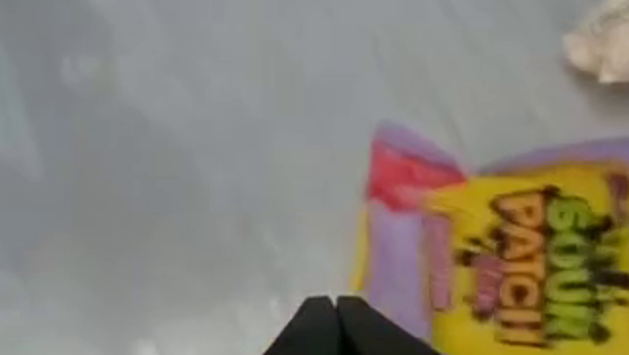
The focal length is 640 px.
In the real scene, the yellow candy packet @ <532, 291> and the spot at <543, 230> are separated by 1.5 centimeters, point to point.
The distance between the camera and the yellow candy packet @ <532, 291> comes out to 15.8 centimeters.
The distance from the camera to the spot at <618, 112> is 19.2 centimeters.
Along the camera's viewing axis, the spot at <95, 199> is 19.1 centimeters out.
